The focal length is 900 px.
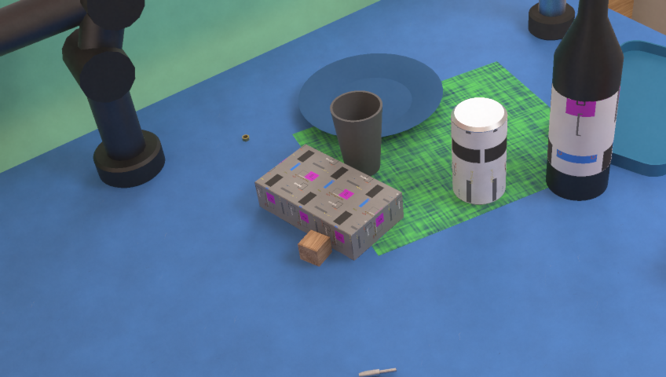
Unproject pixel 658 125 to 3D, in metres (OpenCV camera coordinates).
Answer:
(0.432, -0.084, 1.190)

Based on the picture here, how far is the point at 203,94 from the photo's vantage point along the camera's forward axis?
1364 millimetres

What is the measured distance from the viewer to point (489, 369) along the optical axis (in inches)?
36.57

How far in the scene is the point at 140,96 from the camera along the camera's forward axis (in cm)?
143.6

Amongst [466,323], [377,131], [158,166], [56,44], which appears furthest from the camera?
[56,44]

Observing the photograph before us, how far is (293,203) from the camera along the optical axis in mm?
1091

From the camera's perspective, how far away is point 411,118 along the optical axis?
48.97 inches

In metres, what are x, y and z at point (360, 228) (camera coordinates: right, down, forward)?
(0.033, 0.047, 1.048)

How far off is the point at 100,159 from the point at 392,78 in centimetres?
43.8

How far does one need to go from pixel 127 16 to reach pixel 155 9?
0.998 ft

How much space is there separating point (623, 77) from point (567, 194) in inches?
10.74

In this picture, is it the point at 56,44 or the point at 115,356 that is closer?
the point at 115,356

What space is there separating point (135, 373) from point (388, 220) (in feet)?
1.13

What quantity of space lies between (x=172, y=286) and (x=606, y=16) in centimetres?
58.0

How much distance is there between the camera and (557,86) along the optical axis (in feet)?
3.35

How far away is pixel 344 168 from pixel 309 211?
0.09 meters

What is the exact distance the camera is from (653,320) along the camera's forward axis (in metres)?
0.95

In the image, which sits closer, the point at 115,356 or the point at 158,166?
the point at 115,356

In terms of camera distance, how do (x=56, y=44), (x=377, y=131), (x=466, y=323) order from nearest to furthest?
(x=466, y=323) → (x=377, y=131) → (x=56, y=44)

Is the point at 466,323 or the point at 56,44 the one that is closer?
the point at 466,323

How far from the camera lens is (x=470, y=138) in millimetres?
1045

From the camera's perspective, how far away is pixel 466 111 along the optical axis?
1.06m

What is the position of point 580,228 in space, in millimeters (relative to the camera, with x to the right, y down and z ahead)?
(295, 47, 1068)
